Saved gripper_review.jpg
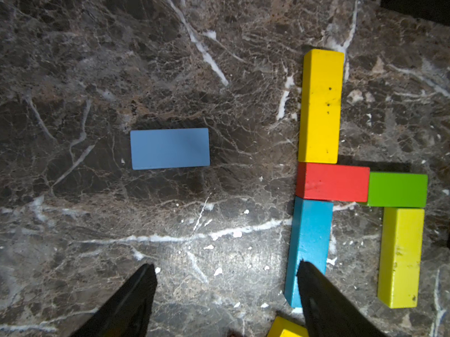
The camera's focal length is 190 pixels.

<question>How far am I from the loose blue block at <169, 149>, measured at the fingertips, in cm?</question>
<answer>9.2</answer>
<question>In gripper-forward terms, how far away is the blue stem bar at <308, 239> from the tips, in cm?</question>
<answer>5.6</answer>
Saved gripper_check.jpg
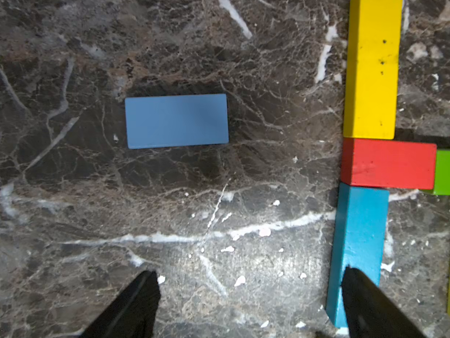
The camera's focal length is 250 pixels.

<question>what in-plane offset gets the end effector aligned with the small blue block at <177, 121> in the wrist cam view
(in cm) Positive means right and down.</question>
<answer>[-4.2, -3.1]</answer>
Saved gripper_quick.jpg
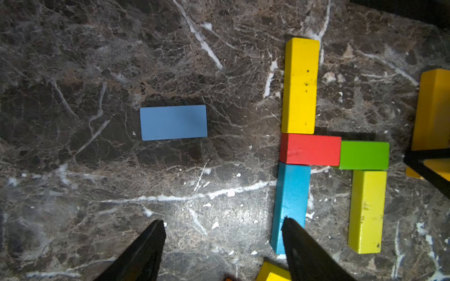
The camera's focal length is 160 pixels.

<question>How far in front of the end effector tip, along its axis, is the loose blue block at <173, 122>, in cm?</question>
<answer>7.5</answer>
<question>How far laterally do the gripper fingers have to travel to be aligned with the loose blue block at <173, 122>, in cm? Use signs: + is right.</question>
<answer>-4.4</answer>
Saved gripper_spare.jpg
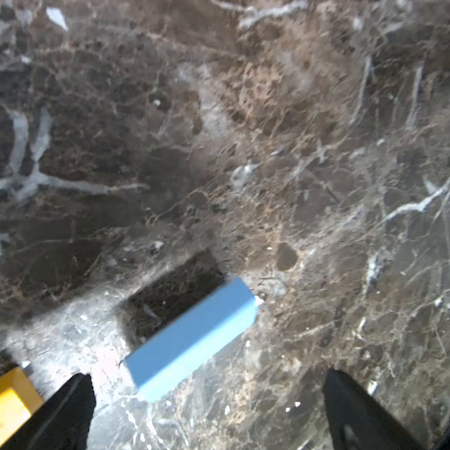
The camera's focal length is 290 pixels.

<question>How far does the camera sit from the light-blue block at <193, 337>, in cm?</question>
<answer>11.7</answer>
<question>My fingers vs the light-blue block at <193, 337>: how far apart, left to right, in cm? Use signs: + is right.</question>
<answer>-0.5</answer>
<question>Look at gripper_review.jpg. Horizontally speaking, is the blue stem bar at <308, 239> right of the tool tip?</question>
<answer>yep</answer>
